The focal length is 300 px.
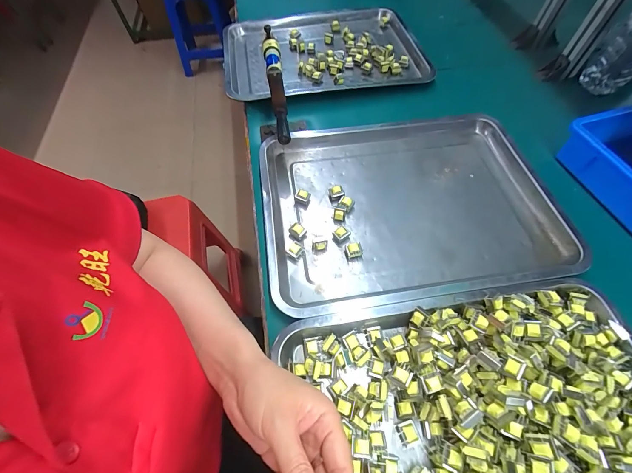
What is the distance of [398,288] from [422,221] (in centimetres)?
11.2

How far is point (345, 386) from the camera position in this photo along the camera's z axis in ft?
1.00

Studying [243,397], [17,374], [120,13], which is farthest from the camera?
[120,13]

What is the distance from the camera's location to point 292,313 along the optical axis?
0.33m

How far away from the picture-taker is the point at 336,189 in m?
0.43

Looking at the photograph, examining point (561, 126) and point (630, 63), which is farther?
point (561, 126)

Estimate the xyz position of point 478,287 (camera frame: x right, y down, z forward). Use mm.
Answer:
(187, 59, 343)

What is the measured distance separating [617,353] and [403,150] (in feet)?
1.17

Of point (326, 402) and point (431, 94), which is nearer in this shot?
point (326, 402)

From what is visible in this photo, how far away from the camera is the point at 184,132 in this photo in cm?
196.5

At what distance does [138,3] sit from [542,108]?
236.1 cm

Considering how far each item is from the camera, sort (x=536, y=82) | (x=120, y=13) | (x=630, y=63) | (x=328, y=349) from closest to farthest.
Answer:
(x=328, y=349) < (x=630, y=63) < (x=536, y=82) < (x=120, y=13)

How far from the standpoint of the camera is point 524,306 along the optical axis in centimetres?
32.4

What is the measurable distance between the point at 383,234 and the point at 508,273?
154 mm

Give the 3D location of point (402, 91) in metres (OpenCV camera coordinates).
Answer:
(0.161, -0.270, 0.551)

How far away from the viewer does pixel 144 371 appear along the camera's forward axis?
0.675ft

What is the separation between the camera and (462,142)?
485 mm

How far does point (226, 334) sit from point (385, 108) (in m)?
0.49

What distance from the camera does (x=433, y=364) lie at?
0.30 m

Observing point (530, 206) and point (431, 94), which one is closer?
point (530, 206)

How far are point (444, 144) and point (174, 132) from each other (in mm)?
1966

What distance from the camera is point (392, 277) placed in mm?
373

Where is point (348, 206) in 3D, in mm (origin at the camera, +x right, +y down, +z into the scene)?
(46, -41, 415)
